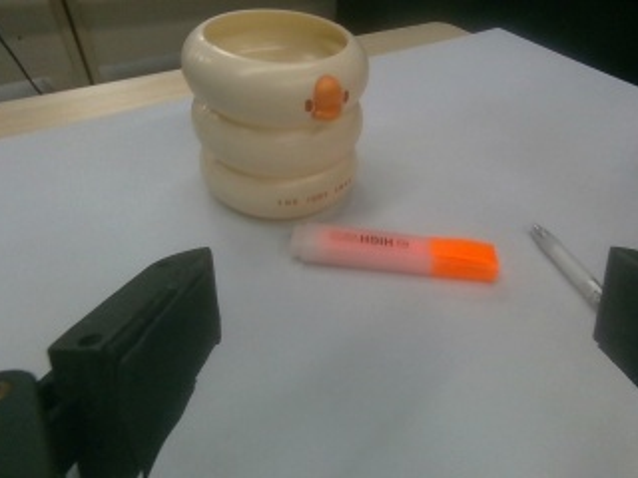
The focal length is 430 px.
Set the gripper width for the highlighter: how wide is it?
~2.2 centimetres
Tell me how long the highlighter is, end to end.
~12.1 centimetres
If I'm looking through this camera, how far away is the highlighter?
~24.8 centimetres
